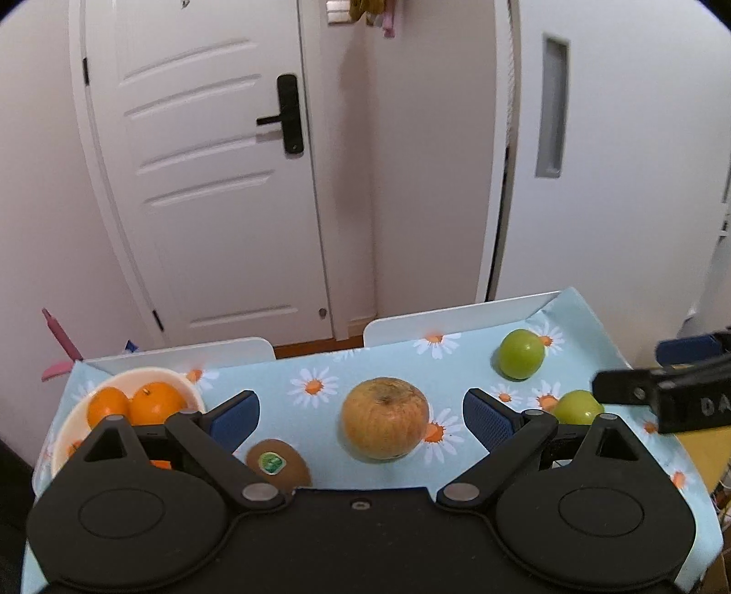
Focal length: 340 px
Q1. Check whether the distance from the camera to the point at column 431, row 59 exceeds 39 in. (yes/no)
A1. no

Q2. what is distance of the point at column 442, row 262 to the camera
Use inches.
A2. approximately 24.3 in

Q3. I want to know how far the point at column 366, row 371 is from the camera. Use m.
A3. approximately 0.374 m

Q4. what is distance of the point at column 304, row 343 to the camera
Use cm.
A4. approximately 155.7 cm

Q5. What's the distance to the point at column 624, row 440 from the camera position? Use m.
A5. approximately 0.070 m

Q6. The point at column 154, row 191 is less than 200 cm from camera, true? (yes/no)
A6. yes

